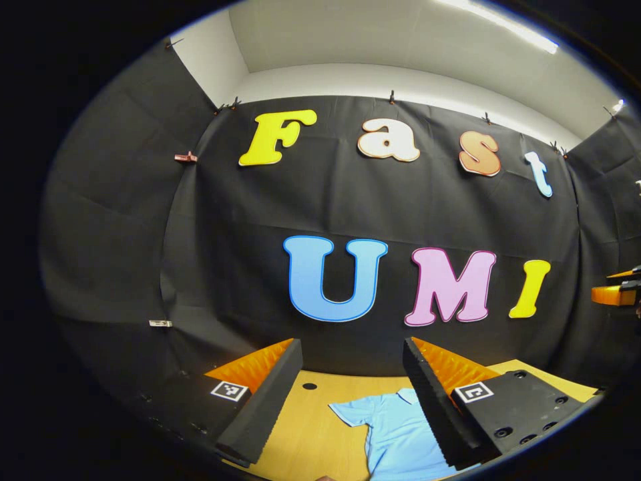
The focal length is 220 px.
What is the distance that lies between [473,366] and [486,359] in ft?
3.130

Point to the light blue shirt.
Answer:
[389,435]

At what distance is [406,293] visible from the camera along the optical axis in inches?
25.14

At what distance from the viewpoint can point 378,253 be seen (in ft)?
2.137

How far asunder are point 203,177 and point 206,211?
0.171 m

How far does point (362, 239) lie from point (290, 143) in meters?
0.496

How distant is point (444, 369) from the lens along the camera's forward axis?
0.080m

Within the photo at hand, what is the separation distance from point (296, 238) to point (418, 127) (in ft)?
2.310

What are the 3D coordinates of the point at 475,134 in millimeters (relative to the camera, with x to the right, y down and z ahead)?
(647, -548, 651)

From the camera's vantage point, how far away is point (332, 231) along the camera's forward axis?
682 millimetres

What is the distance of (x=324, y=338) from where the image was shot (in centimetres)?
68.5

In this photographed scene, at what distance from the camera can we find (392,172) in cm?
68.9

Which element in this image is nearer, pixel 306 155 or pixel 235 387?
pixel 235 387

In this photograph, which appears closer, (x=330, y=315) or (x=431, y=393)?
(x=431, y=393)

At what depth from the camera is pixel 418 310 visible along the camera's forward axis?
2.056 feet

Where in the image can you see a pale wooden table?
(315,435)

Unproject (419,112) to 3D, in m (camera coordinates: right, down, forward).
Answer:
(0.400, -0.653, 0.718)

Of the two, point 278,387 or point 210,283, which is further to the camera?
point 210,283

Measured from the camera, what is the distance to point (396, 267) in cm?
64.7
